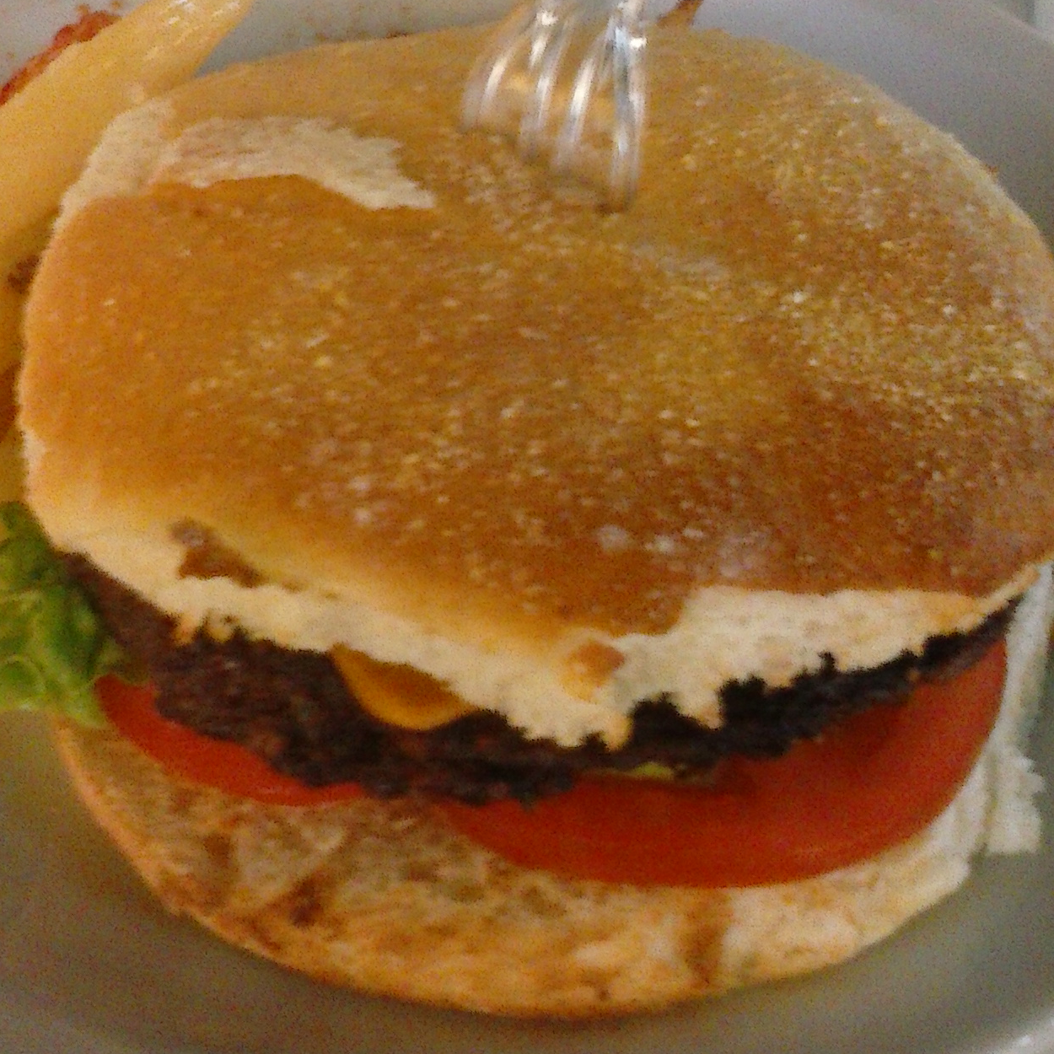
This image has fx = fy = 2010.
What distance is the green lettuce leaf at (35, 628) from the camera at?

~254 millimeters

What distance is the beef patty from the camera at?

~235 millimeters

What distance is the melted cheese slice at (398, 692) from the camera at?

~234 millimeters

What distance is pixel (1046, 859) from the camera at?

~245 millimeters

What distance is pixel (444, 640) from the camera at?

~229 millimeters

What distance is pixel (730, 648) from the camera at?

~230 millimeters

Kindly provide the distance between the green lettuce leaf at (35, 628) and the beef patty at (470, 744).

~59 millimeters

